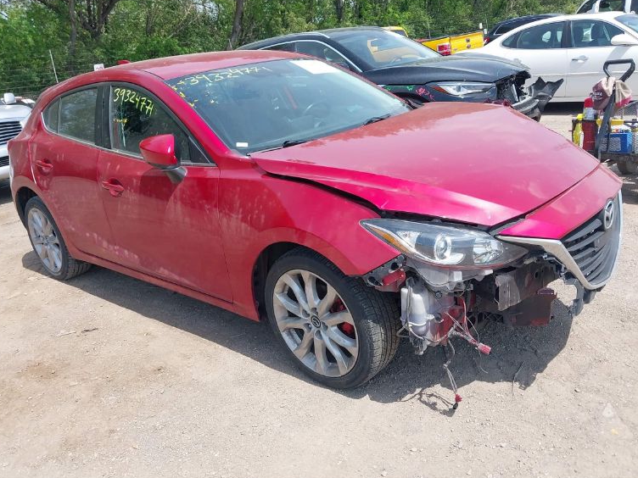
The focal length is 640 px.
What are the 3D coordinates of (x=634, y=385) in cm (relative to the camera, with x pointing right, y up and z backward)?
(161, -75, -324)

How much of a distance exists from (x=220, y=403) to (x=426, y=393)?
1.13 metres

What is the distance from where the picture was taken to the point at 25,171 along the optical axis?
5403mm

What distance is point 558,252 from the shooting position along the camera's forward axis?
9.61ft

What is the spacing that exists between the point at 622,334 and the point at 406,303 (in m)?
1.55

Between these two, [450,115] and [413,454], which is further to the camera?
[450,115]

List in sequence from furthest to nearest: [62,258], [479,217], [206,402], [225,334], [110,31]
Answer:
[110,31], [62,258], [225,334], [206,402], [479,217]

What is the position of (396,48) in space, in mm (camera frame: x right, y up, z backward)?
(1040, 2551, -8486)

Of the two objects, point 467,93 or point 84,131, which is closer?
point 84,131

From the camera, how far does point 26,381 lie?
4.11 m

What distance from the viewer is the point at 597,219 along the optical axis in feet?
10.5

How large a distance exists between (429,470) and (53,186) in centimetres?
368

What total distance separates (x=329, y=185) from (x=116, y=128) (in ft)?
6.53

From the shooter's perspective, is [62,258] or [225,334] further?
[62,258]

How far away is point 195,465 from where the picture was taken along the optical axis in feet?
10.2

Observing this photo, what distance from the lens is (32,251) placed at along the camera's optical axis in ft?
21.9

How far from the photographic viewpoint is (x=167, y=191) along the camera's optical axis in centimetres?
396

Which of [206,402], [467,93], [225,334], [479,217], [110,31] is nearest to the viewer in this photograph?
[479,217]

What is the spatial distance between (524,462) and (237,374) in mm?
1724

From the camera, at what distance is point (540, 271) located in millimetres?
3149

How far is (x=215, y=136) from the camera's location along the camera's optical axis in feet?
12.4

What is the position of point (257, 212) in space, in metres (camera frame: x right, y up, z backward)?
(-0.33, 0.14, -3.46)

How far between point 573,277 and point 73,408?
2863 millimetres
